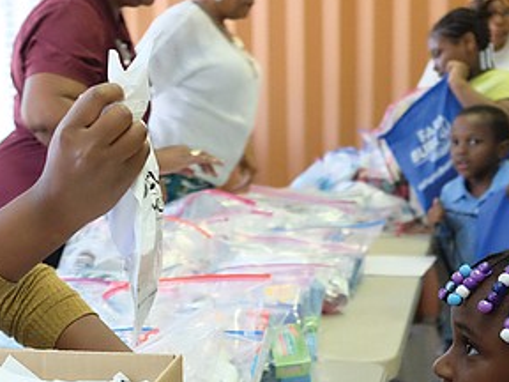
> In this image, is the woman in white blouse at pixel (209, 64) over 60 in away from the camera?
Yes.
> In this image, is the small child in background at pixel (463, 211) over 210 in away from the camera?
No.
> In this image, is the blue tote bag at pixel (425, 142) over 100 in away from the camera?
Yes.
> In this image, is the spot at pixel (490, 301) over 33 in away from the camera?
Yes.
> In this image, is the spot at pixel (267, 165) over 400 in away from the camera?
No.
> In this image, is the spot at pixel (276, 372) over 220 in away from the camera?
No.
